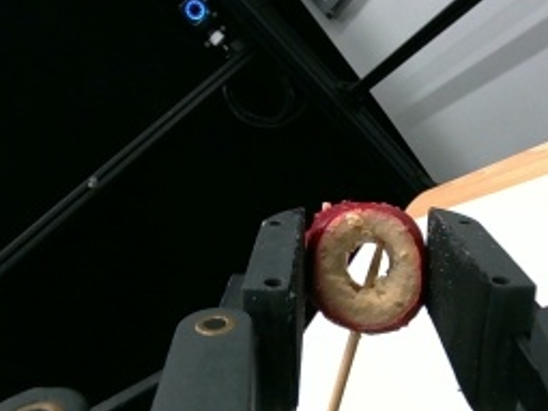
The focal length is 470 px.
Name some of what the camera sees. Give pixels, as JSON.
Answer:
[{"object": "skewer", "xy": [336, 390]}, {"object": "red-skinned ring slice", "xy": [368, 265]}]

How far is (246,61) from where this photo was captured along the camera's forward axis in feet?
4.687

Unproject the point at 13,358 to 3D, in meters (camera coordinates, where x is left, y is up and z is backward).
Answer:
(0.568, -0.338, -1.087)

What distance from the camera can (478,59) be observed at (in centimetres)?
136.3

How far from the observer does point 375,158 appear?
144.7cm

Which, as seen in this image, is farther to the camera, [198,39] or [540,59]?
[198,39]

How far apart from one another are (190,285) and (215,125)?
0.459 meters

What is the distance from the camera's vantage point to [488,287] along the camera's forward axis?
6.8cm

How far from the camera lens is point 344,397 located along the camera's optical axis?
1.199ft

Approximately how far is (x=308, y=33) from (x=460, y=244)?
146.7 cm

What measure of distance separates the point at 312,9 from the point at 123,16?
59.9cm

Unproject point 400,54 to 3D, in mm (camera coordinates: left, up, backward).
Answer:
(-338, 398, -1215)

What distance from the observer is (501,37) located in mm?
1285

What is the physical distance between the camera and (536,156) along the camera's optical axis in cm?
44.4

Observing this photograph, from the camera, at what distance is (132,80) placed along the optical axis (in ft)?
4.315

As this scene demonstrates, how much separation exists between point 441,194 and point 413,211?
0.045m

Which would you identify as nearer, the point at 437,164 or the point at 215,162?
the point at 215,162
